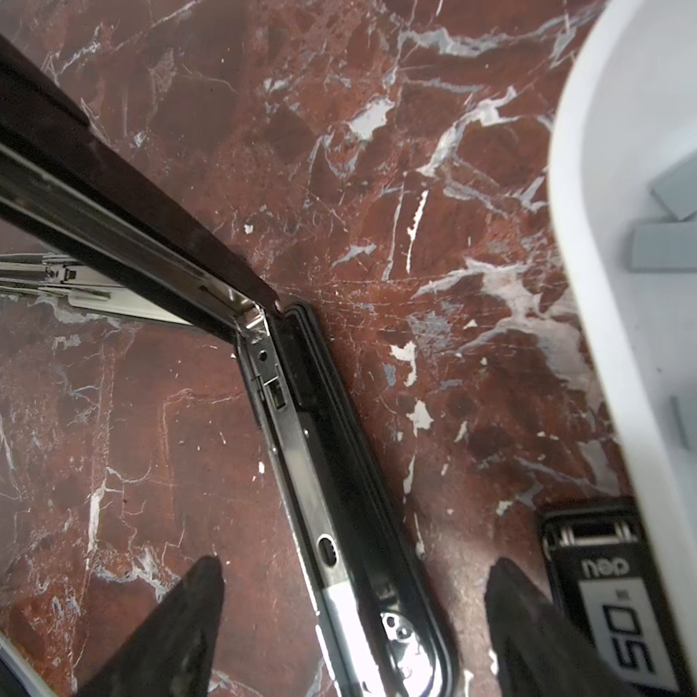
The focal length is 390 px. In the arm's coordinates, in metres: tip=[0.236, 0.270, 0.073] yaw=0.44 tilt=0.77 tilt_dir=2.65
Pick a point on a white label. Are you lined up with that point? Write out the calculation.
White label: pixel (602, 597)
Going straight down, the gripper lands at: (428, 512)
Gap right in the image ≈ 0.054 m
Gap up in the image ≈ -0.005 m
Image right, in the arm's axes = (cos(yaw), sin(yaw)) = (cos(0.44), sin(0.44)) = (0.905, 0.426)
Image up, in the arm's axes = (-sin(yaw), cos(yaw)) = (-0.426, 0.905)
Move = gap right × image right + gap up × image up = 0.054 × (0.905, 0.426) + (-0.005) × (-0.426, 0.905) = (0.051, 0.018) m
Goal = tip + move = (0.236, 0.270) + (0.051, 0.018) = (0.287, 0.288) m
Distance to move = √(0.051² + 0.018²) = 0.054 m
Lined up (within 0.02 m)? 0.054 ≥ 0.02, so no
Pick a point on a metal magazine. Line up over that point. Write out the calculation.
Metal magazine: pixel (58, 280)
Going straight down, the gripper lands at: (428, 512)
Gap right in the image ≈ -0.217 m
Gap up in the image ≈ 0.110 m
Image right, in the arm's axes = (cos(yaw), sin(yaw)) = (cos(0.44), sin(0.44)) = (0.905, 0.426)
Image up, in the arm's axes = (-sin(yaw), cos(yaw)) = (-0.426, 0.905)
Move = gap right × image right + gap up × image up = -0.217 × (0.905, 0.426) + 0.110 × (-0.426, 0.905) = (-0.243, 0.007) m
Goal = tip + move = (0.236, 0.270) + (-0.243, 0.007) = (-0.007, 0.277) m
Distance to move = √((-0.243)² + 0.007²) = 0.243 m
Lined up before the move (within 0.02 m)? 0.243 ≥ 0.02, so no
